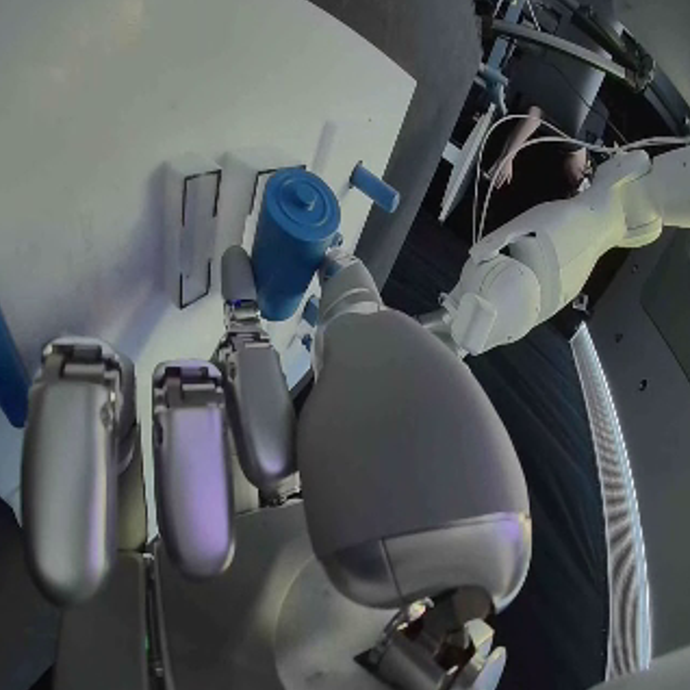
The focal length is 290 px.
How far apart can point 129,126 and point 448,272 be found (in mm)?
2105

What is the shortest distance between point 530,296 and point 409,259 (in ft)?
5.12

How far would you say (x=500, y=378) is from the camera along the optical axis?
1516 mm

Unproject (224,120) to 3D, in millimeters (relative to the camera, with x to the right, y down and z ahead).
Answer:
(-49, -78, 103)

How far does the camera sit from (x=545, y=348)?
82.18 inches

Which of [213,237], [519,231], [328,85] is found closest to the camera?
[213,237]

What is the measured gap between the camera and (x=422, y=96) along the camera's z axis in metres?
0.30

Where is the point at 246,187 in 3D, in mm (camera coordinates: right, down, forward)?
(-43, -56, 117)

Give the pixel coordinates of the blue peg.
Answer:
(298, 237)

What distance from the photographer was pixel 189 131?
0.09 m

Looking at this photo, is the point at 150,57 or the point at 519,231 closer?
the point at 150,57

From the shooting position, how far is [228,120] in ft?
0.34

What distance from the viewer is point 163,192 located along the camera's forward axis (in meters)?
0.10

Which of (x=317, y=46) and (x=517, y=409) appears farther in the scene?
(x=517, y=409)

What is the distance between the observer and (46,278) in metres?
0.06

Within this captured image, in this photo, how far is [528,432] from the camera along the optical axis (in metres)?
1.39

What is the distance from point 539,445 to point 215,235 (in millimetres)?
1760

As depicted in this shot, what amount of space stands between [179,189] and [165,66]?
1.48 inches
